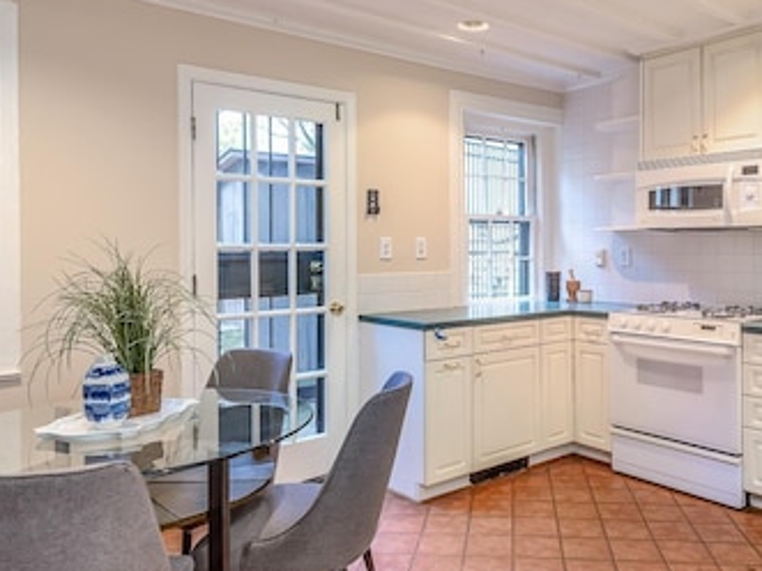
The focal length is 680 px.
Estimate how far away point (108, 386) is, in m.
1.90
